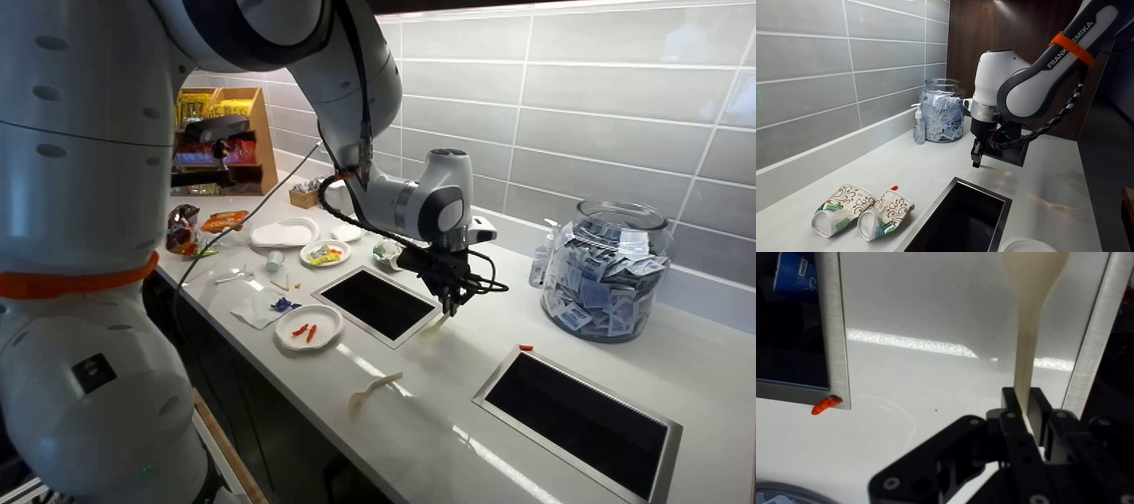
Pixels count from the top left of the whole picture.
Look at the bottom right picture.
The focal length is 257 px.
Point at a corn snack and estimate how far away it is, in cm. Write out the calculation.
Pixel: (826, 405)
Edges: (811, 411), (840, 397)
Size in the image = √((840 − 811)² + (411 − 397)²) = 32 px
True size ≈ 2.7 cm
Distance from the camera = focal length × true size / size in the image = 257 × 2.7 / 32 = 21.7 cm
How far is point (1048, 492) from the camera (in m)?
0.07
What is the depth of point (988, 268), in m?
0.17
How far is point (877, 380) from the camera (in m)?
0.21
